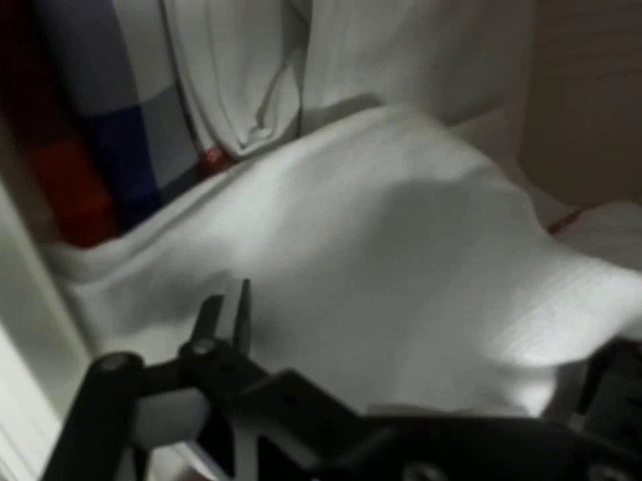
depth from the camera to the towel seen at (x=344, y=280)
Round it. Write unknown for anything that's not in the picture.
16 centimetres
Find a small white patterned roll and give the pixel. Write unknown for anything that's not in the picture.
unknown
